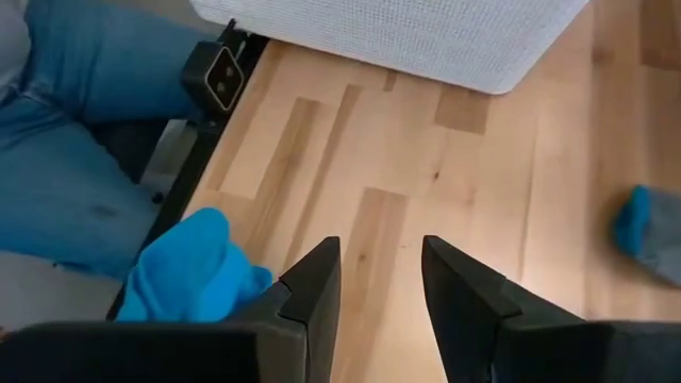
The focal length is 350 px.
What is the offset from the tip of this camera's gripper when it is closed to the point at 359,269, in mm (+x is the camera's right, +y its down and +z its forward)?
(1, 40, 154)

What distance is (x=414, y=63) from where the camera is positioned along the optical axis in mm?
307

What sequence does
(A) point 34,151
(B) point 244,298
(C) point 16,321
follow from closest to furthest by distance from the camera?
(B) point 244,298, (A) point 34,151, (C) point 16,321

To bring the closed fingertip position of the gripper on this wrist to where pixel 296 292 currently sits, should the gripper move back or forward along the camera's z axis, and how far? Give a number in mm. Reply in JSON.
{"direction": "back", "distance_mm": 40}

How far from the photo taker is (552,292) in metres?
0.250

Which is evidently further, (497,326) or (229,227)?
(229,227)

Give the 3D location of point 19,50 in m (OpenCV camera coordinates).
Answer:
(-0.516, -0.227, 0.543)

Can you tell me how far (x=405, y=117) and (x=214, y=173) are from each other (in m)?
0.178

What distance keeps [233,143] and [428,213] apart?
0.182 metres

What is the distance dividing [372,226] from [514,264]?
0.111m

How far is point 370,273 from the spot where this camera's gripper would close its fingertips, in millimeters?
159

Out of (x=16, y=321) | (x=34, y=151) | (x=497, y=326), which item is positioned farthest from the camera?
(x=16, y=321)

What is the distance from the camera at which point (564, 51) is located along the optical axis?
1.104ft

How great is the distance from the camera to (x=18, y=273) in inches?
40.67

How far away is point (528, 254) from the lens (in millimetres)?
262

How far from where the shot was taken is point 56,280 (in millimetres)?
1019

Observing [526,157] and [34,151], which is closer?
[526,157]

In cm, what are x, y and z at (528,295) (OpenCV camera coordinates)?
(3.6, 2.0, 6.7)

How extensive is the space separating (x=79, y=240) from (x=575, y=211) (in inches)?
26.49

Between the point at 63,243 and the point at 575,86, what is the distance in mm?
726

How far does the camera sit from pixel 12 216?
52.4 cm

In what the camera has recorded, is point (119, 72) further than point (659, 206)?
Yes

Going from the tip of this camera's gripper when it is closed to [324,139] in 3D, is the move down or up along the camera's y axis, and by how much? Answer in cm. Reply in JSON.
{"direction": "up", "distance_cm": 6.6}

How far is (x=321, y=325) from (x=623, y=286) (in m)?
0.275

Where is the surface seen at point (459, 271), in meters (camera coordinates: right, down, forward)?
(0.026, 0.018, 0.078)

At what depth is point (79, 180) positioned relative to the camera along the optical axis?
0.567m

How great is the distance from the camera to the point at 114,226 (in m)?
0.562
